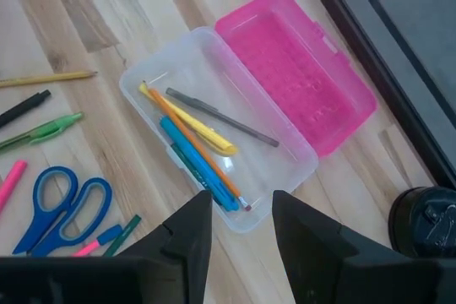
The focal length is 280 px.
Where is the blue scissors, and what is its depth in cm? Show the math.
Pixel: (64, 207)
Edges: (34, 209), (95, 228)
Span in the image = sqrt((95 - 34)**2 + (228 - 209)**2) = 64 px
Physical span ~ 6.0 cm
Distance from the camera = focal length * physical span / span in the image = 280 * 6.0 / 64 = 26.2 cm
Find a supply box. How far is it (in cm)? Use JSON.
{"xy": [258, 173], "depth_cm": 33.3}
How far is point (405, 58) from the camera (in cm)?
165.7
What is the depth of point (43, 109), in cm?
29.8
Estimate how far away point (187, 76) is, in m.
0.343
